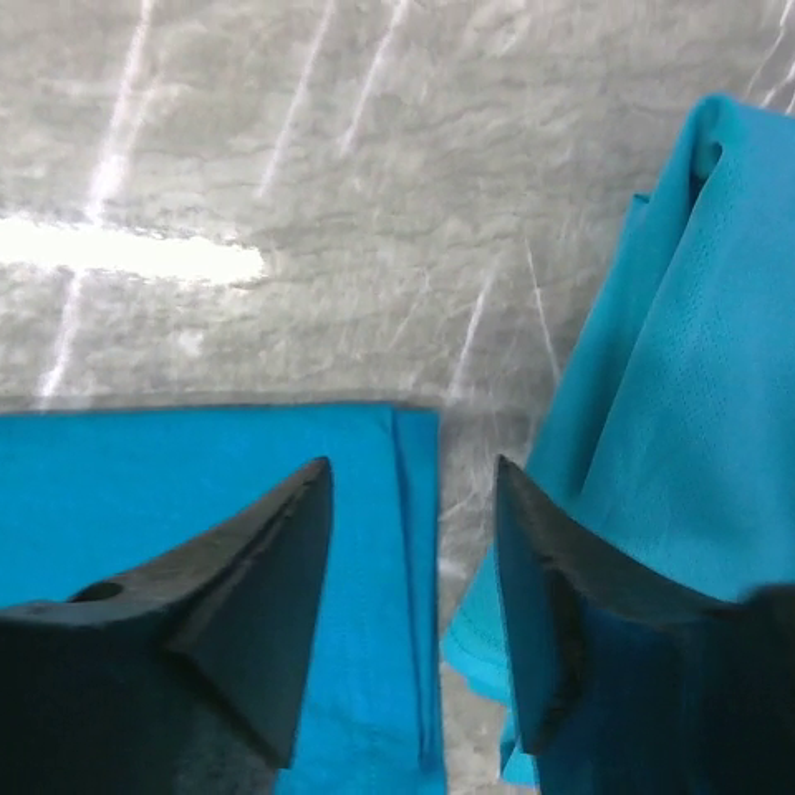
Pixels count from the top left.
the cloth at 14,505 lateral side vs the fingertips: left
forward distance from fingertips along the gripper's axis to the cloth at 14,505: 1.8 centimetres
